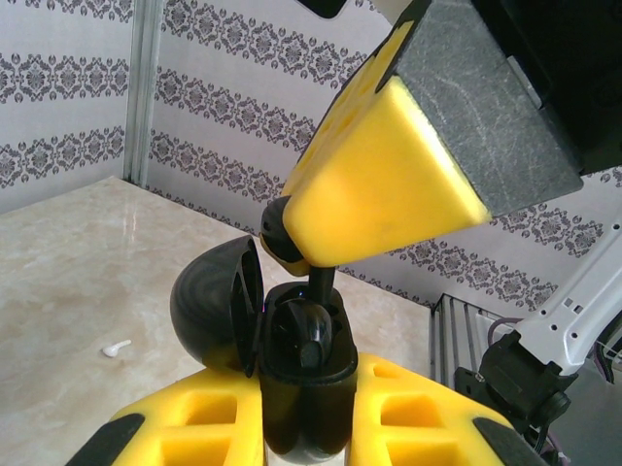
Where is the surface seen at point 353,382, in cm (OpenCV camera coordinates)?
(0.9, 2.8, 7.2)

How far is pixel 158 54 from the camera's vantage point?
0.77m

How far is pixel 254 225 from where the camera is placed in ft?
2.79

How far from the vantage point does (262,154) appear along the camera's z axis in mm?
783

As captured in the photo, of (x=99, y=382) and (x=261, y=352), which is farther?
(x=99, y=382)

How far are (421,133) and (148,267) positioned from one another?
0.59m

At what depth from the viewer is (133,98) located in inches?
31.13

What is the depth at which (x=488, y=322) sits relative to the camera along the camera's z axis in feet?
2.38

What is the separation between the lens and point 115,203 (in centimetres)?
72.6

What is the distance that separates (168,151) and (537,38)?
845 millimetres

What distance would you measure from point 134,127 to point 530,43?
85.9 centimetres

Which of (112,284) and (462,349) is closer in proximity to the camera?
(112,284)

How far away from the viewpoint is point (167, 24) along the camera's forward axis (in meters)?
0.74

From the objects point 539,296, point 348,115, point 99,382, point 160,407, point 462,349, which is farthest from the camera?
point 539,296

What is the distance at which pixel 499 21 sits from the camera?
93 millimetres

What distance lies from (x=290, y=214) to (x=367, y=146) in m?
0.02

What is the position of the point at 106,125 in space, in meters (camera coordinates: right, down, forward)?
(-0.398, -0.222, 0.762)

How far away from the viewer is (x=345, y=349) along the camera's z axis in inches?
3.01

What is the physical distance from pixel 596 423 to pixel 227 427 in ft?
2.37

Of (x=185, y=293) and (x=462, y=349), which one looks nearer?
(x=185, y=293)

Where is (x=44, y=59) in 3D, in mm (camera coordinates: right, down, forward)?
(-407, -276, 591)

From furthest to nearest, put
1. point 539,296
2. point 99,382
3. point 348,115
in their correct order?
point 539,296, point 99,382, point 348,115

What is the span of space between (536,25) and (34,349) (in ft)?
1.68
